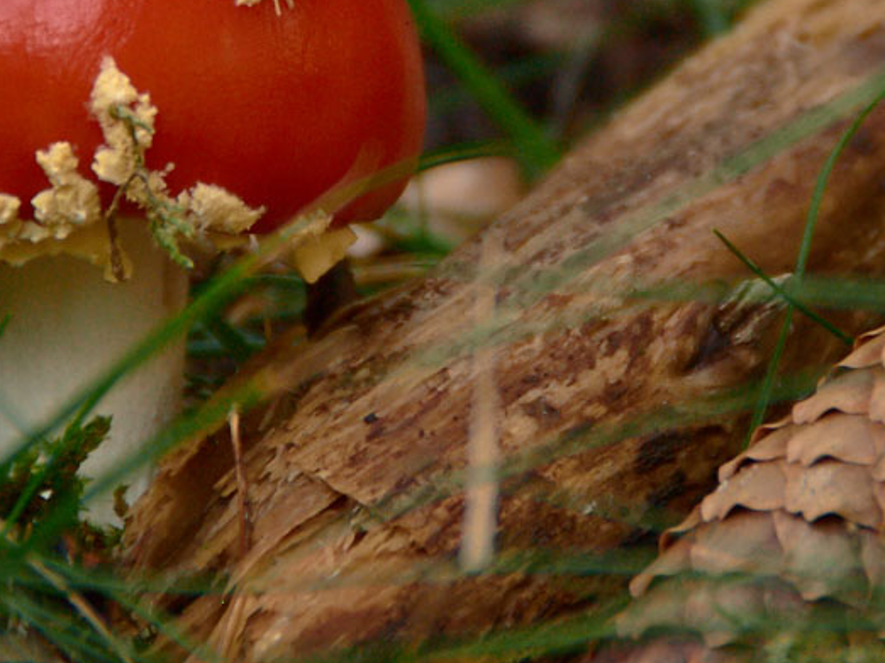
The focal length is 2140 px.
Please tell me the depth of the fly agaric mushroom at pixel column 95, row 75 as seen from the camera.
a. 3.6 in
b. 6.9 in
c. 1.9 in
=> b
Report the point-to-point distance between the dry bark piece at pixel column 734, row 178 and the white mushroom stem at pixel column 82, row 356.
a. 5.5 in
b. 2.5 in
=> b
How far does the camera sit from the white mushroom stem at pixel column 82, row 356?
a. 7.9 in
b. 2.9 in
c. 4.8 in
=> a
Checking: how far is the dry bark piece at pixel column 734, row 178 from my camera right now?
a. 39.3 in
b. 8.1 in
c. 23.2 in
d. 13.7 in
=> b
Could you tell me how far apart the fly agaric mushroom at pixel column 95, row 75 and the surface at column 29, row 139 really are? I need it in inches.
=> 0.3 in
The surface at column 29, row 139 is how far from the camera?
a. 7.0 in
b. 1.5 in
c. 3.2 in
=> a
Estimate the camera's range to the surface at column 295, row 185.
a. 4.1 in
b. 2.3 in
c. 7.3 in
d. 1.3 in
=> c
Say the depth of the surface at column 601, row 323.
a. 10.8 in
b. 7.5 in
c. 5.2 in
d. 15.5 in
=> b
